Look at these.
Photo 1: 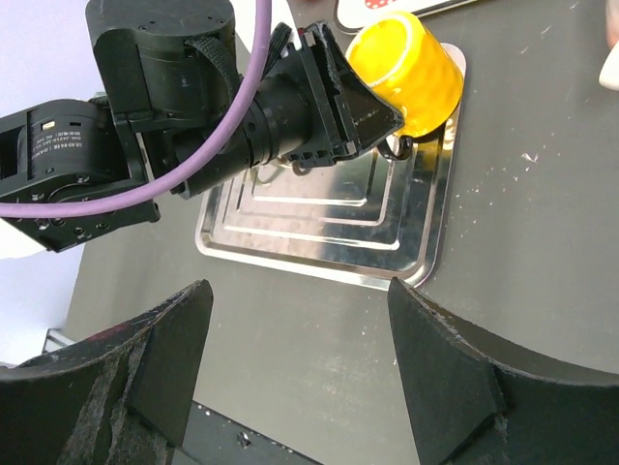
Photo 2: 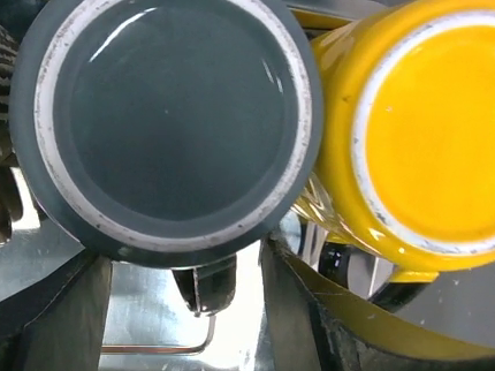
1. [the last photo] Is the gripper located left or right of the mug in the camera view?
left
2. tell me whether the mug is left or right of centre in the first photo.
right
